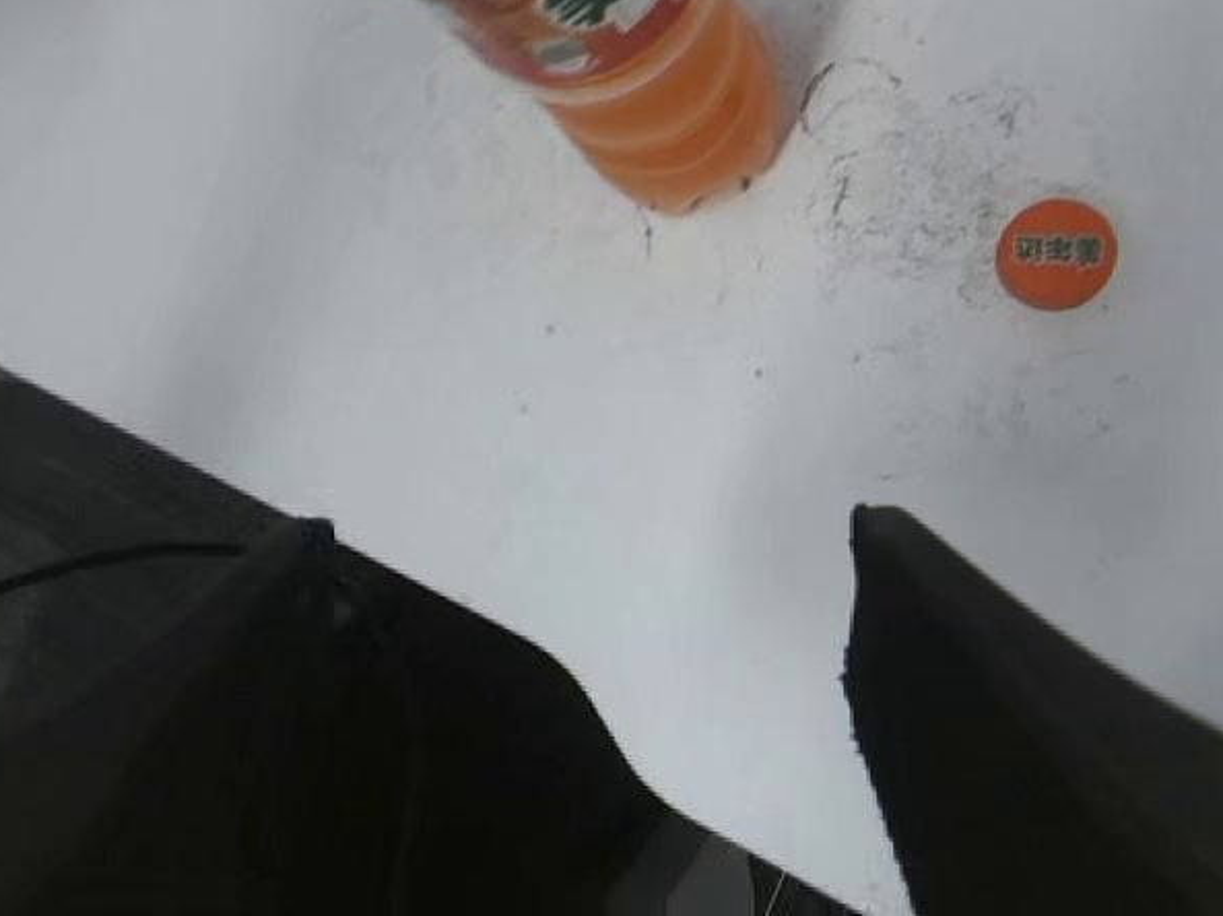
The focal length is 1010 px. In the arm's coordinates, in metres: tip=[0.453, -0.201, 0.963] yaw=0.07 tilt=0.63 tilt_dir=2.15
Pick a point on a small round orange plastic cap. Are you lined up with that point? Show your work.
Small round orange plastic cap: pixel (1059, 250)
Where the gripper would land if it went straight down: (794, 535)
Gap right in the image ≈ 0.071 m
Gap up in the image ≈ 0.074 m
Image right, in the arm's axes = (cos(yaw), sin(yaw)) = (cos(0.07), sin(0.07)) = (0.998, 0.070)
Image up, in the arm's axes = (-sin(yaw), cos(yaw)) = (-0.070, 0.998)
Move = gap right · image right + gap up · image up = 0.071 · (0.998, 0.070) + 0.074 · (-0.070, 0.998) = (0.066, 0.079) m
New position = tip + move = (0.453, -0.201) + (0.066, 0.079) = (0.519, -0.122) m
Length of the move = √(0.066² + 0.079²) = 0.103 m
Lined up (within 0.02 m)? 0.103 ≥ 0.02, so no
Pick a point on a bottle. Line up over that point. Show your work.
Bottle: pixel (623, 27)
Where the gripper would land if it went straight down: (794, 535)
Gap right in the image ≈ -0.012 m
Gap up in the image ≈ 0.097 m
Image right, in the arm's axes = (cos(yaw), sin(yaw)) = (cos(0.07), sin(0.07)) = (0.998, 0.070)
Image up, in the arm's axes = (-sin(yaw), cos(yaw)) = (-0.070, 0.998)
Move = gap right · image right + gap up · image up = -0.012 · (0.998, 0.070) + 0.097 · (-0.070, 0.998) = (-0.019, 0.096) m
New position = tip + move = (0.453, -0.201) + (-0.019, 0.096) = (0.434, -0.105) m
Length of the move = √((-0.019)² + 0.096²) = 0.098 m
Lined up before moving (within 0.02 m)? 0.098 ≥ 0.02, so no
